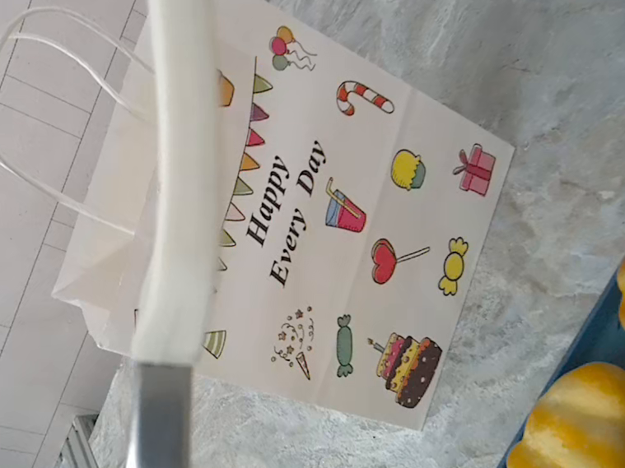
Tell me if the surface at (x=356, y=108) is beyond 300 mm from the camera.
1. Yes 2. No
1. Yes
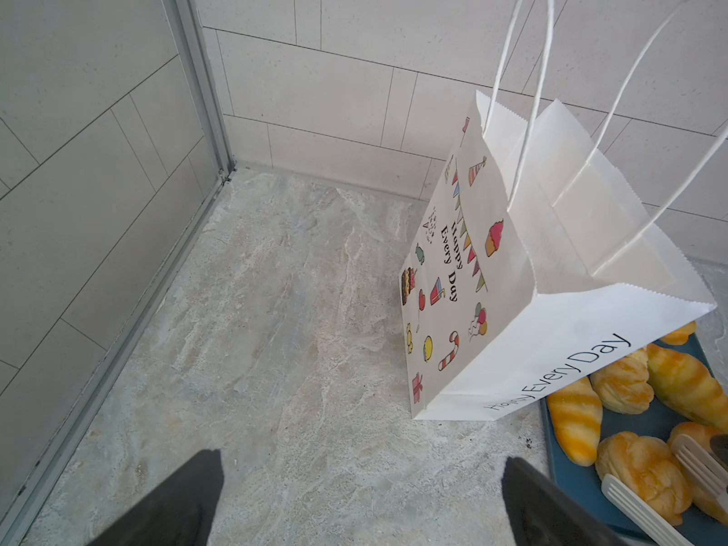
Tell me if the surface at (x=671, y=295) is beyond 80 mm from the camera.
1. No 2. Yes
2. Yes
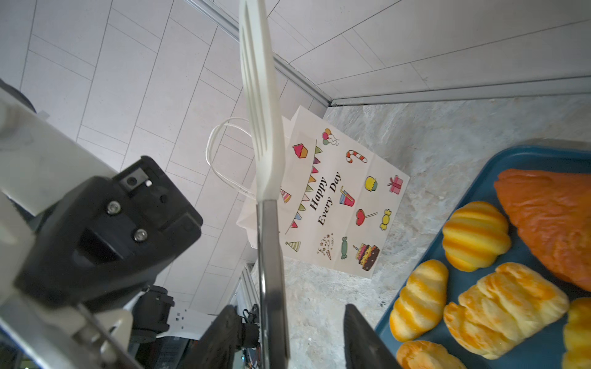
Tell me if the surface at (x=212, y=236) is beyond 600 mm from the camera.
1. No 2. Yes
2. Yes
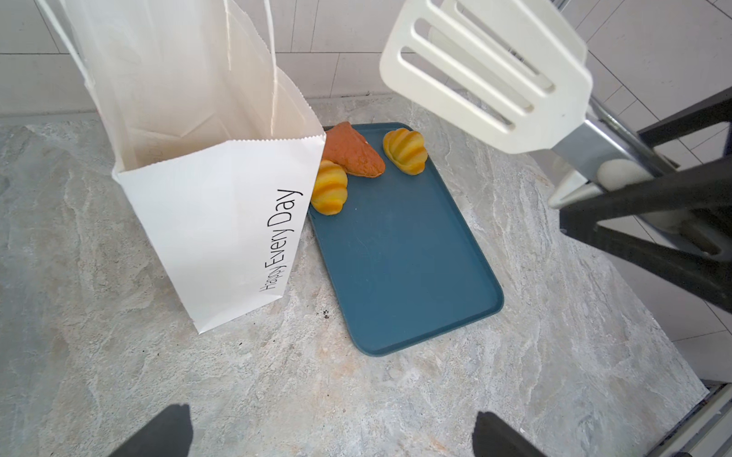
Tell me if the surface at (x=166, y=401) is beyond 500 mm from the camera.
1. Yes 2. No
2. No
